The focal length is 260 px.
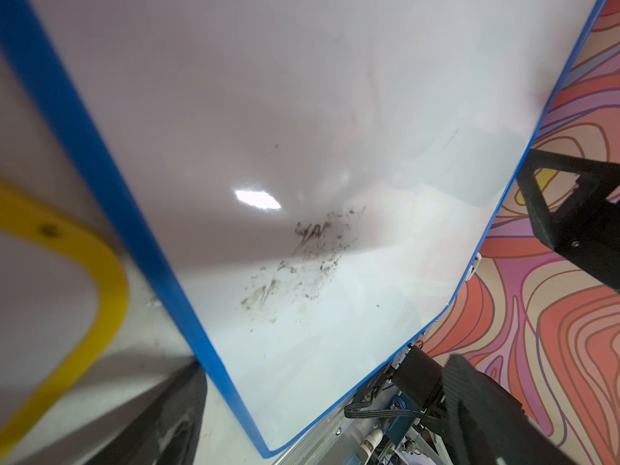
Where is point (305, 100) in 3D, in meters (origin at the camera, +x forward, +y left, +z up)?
(0.067, 0.001, 0.032)

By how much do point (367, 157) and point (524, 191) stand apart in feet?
0.547

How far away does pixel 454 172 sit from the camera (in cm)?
14.9

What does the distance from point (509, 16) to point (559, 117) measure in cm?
49.7

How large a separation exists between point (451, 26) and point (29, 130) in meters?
0.115

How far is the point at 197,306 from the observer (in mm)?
81

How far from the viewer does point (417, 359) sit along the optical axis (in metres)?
0.366

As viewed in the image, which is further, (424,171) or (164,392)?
(424,171)

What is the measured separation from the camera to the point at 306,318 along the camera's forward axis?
5.09 inches

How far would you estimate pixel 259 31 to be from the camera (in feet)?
0.173

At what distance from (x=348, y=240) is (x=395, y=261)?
0.207 feet

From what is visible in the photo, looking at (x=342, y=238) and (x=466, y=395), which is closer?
(x=466, y=395)

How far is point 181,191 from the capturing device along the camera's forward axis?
0.198 ft

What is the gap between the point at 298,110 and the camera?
0.220 ft

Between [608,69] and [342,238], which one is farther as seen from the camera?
[608,69]

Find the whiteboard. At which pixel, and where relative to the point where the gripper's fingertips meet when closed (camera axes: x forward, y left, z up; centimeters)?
[264,121], offset (-3.3, 1.3, 7.4)

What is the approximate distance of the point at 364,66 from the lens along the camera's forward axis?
7.3 centimetres

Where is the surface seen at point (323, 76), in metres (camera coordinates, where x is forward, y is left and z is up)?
(0.067, -0.004, 0.038)
